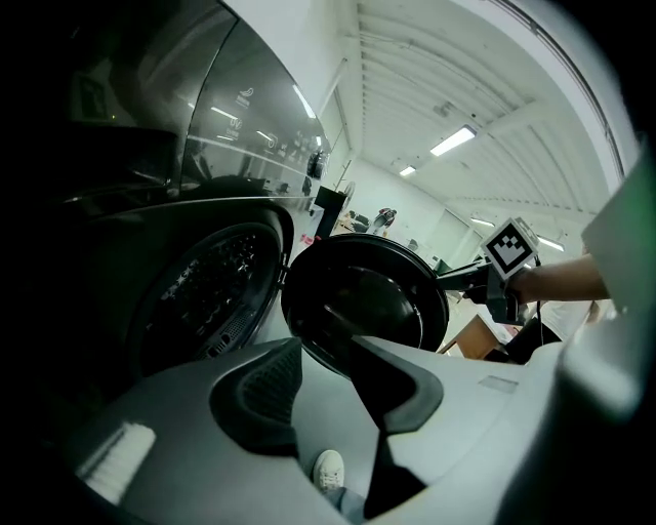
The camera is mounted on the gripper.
Input: Need the camera-distance difference: point [257, 158] minus point [220, 133]. Answer in a sentence.
Output: Taking point [220, 133] as the reference, point [257, 158] is farther away by 0.050 m.
Input: Who's farther from the camera here, point [421, 196] or point [239, 218]? Answer in a sentence.
Output: Checking point [421, 196] against point [239, 218], the farther from the camera turns out to be point [421, 196].
Input: how much behind point [272, 167] is point [409, 209]
Answer in a sentence.
Output: Depth-wise, point [409, 209] exceeds point [272, 167] by 4.681 m.
Input: Find the depth of point [437, 286]. Answer in a sentence.
Output: The z-distance from the camera to point [437, 286] is 0.272 m.
